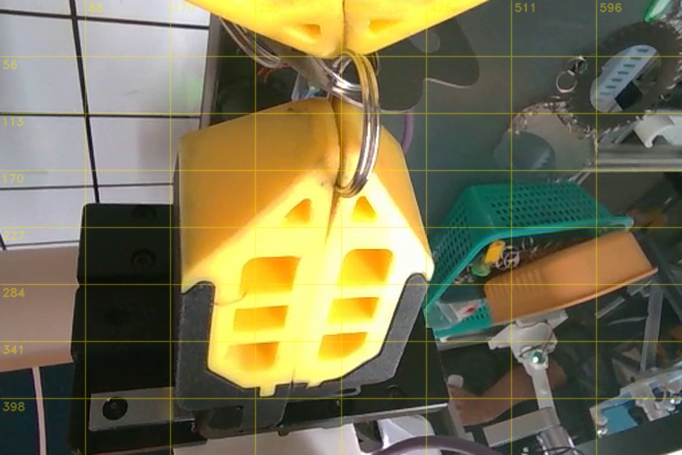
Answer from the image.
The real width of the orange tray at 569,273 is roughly 0.070 metres.
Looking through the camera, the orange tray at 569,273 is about 0.676 metres away.
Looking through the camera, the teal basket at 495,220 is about 0.684 metres away.
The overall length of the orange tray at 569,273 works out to 0.228 metres.
